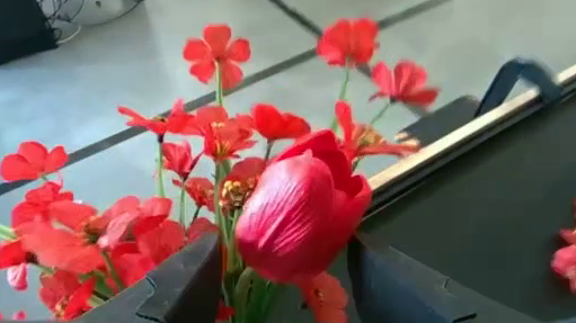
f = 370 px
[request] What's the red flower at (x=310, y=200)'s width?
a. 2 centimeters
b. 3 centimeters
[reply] b
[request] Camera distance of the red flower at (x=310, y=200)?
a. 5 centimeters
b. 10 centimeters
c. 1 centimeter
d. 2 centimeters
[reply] b
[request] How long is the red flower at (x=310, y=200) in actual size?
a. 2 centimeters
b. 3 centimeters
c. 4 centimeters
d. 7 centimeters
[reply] c
